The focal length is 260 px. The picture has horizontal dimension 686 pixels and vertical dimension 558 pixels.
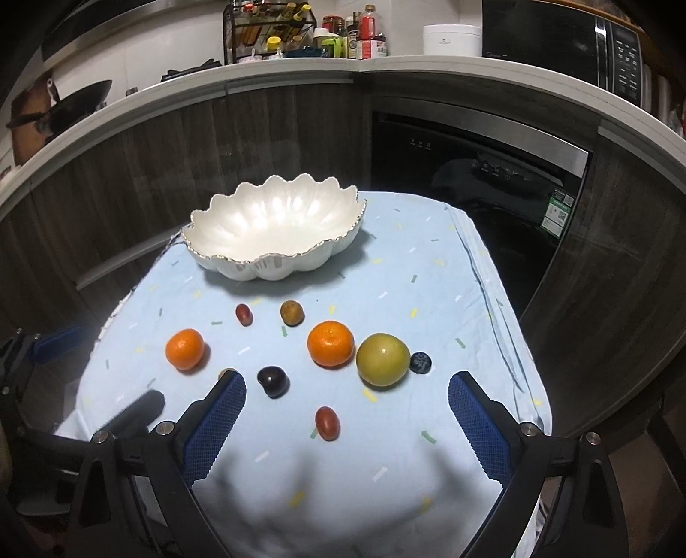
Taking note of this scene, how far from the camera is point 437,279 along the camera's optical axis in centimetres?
34.3

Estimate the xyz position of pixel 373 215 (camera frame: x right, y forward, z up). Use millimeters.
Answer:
(52, 481, 150)

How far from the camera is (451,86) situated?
394mm

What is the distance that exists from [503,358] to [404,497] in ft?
0.573

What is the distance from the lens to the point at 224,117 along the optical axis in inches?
19.06

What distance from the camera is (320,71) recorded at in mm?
517

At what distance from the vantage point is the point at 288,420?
211 mm

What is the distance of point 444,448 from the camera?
181 mm

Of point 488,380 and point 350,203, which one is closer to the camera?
point 488,380

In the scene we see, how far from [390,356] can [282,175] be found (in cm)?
63.8

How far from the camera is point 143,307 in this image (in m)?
0.309

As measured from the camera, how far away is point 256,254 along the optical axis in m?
0.388

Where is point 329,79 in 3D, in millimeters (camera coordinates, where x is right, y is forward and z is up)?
(-45, 545, 589)

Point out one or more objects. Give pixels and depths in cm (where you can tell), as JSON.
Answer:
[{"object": "bottle rack", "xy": [269, 30]}, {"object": "empty white scalloped bowl", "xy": [274, 227], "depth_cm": 45.0}, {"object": "red tomato", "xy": [327, 423], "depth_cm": 19.6}, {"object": "oven", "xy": [479, 171], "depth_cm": 45.3}, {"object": "cloth", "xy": [428, 266], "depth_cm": 36.2}, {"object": "blueberry", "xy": [420, 363], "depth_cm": 23.9}]

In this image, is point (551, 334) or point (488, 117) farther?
point (551, 334)

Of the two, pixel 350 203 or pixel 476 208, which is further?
pixel 476 208

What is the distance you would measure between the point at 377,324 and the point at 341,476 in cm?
16.6

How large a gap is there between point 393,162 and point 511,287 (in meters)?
0.456
